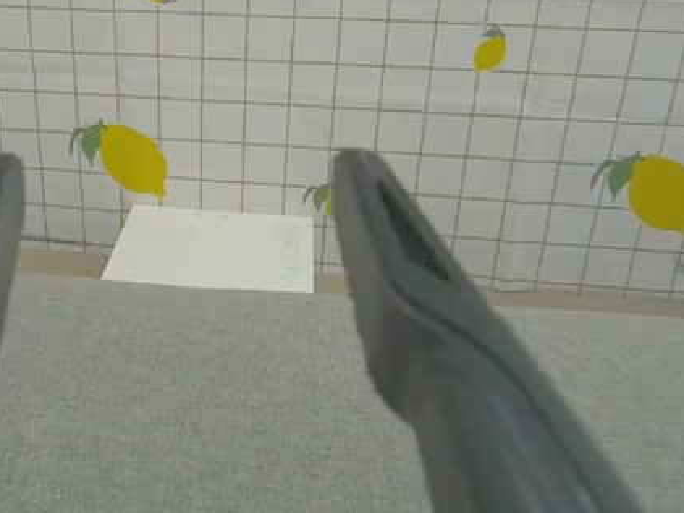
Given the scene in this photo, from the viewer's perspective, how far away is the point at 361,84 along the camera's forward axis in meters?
0.889

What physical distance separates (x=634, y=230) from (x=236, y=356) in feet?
2.325

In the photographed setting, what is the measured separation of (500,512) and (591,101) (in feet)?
2.881

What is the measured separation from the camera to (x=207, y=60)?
86.3cm

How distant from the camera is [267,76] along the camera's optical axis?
0.876 metres

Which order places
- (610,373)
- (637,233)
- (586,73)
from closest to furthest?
(610,373)
(586,73)
(637,233)

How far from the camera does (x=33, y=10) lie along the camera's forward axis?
0.819m

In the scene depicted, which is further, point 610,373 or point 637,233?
point 637,233

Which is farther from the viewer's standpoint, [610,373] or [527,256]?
[527,256]

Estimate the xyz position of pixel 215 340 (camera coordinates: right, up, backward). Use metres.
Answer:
(-0.063, -0.041, -0.400)

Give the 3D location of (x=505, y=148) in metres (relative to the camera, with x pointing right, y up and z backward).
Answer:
(0.173, 0.122, -0.933)

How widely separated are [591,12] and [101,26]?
51.2 cm

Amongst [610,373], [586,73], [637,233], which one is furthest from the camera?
[637,233]

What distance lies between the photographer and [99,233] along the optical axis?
975mm

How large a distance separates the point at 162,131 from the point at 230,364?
22.72 inches

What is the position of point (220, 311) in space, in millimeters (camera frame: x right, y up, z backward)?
(-64, -29, -422)

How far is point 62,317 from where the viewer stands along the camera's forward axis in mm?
406

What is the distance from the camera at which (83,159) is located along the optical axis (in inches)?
36.22

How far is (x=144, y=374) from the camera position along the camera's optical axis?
1.217 feet

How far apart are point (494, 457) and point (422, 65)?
0.823m

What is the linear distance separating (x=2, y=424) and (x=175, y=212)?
0.635 meters

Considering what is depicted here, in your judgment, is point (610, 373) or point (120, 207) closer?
point (610, 373)

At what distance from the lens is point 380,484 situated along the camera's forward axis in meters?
0.326
